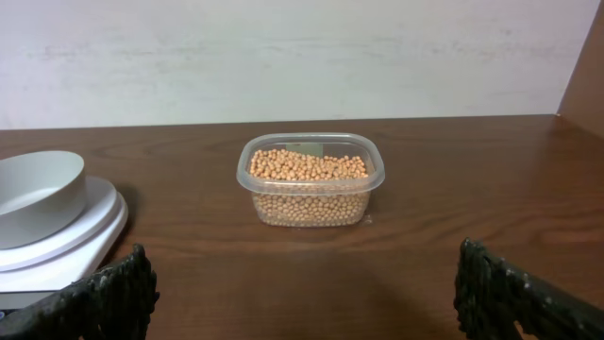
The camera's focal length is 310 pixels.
Looking at this photo, would you say the spot at pixel (523,112) is nearer to the camera than the white scale at (85,235)? Return a boolean. False
i need the depth for the spot at pixel (546,88)
Measure in centimeters. Round it. Tell me briefly. Roughly 61 cm.
is the spot at pixel (277,228) more distant from the lens than the spot at pixel (268,23)
Return a boolean. False
What's the camera depth reading for the spot at pixel (49,230) in centimeters? Round it. Tell me briefly. Approximately 28 cm.
How far is the spot at pixel (298,152) from me, looking through this camera in centimeters? Round it. Tell me briefly. The depth is 39 cm.
Find the distance between the white scale at (85,235) and the spot at pixel (523,112). Measure in centimeters. Round it. Tell me briefly. About 78 cm.
